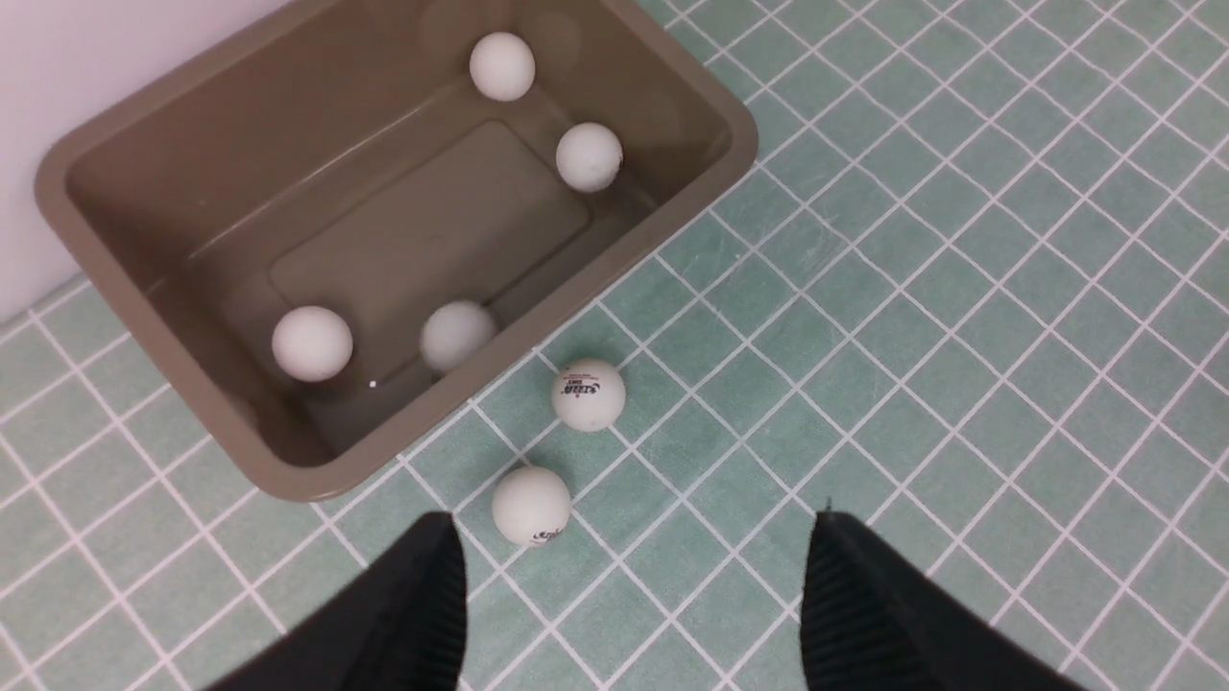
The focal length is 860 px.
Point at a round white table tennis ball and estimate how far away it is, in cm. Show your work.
Pixel: (531, 502)
Edges: (531, 466), (531, 545)
Span in the image = 545 - 466 = 79 px
Actual span ≈ 3.9 cm
Depth = focal length × actual span / span in the image = 860 × 3.9 / 79 = 42.5 cm
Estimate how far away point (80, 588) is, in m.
0.43
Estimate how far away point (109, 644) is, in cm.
42.4
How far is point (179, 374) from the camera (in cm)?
39.0
